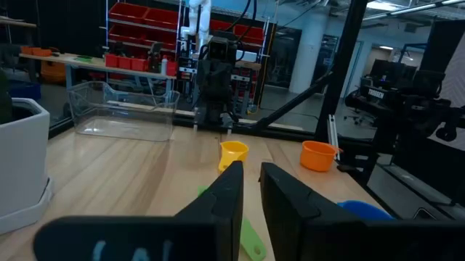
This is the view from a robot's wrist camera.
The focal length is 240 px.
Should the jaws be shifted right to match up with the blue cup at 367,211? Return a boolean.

true

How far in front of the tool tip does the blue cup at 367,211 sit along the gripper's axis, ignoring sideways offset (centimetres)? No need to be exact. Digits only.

22

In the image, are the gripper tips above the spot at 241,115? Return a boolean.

false

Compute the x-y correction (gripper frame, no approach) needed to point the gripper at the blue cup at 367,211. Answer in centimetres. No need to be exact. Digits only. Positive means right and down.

(21, 20)

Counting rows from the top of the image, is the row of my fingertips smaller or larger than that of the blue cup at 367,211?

smaller

